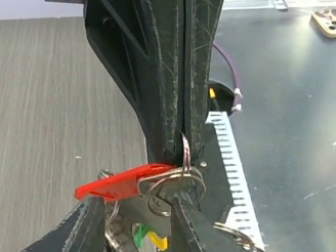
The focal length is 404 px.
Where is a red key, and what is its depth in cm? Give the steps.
Location: (119, 183)
Edge pixels: (122, 173), (129, 197)
Apparent size = sqrt((129 - 122)**2 + (197 - 173)**2) = 25 px
Actual size ~ 1.0 cm
Depth = focal length * actual size / apparent size = 404 * 1.0 / 25 = 16.2 cm
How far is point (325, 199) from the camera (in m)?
0.52
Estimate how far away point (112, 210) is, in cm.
16.8
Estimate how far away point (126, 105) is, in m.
0.63
